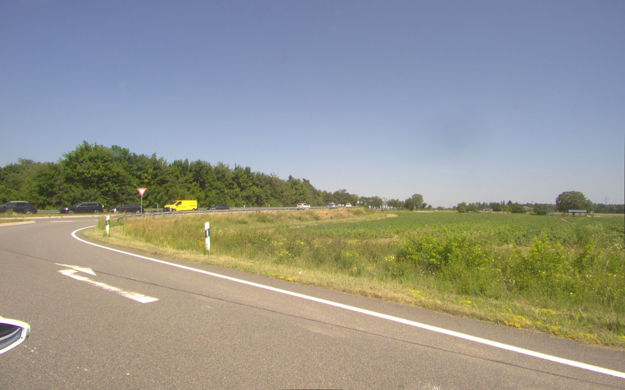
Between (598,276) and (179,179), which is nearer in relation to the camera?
(598,276)

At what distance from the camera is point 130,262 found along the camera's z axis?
8478 millimetres

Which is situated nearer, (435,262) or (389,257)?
(435,262)

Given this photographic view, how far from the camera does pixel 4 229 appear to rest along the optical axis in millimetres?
17851

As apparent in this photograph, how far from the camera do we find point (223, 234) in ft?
53.3

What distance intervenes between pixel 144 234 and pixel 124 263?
8.89 m

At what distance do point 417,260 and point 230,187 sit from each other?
69769 millimetres

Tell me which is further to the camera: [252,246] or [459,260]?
[252,246]

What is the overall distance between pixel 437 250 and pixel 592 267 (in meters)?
3.36

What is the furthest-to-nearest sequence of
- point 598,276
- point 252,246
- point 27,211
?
point 27,211 → point 252,246 → point 598,276

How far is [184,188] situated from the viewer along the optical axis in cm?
6077

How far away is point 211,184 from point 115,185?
20598mm

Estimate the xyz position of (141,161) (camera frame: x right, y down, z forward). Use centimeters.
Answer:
(-2906, -643, 5417)

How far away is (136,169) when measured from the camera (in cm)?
5476

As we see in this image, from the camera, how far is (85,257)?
9098mm

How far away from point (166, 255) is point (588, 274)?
10.9 m

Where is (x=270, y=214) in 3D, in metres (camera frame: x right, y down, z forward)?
(-7.16, 2.29, 54.15)

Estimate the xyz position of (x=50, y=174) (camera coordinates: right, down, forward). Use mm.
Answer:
(-37482, -3630, 45584)

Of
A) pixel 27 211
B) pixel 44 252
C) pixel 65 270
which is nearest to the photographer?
pixel 65 270

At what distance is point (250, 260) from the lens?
36.2 ft

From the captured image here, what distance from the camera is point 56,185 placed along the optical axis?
149ft

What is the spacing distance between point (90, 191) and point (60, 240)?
3932 centimetres

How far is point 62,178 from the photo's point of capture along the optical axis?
153ft
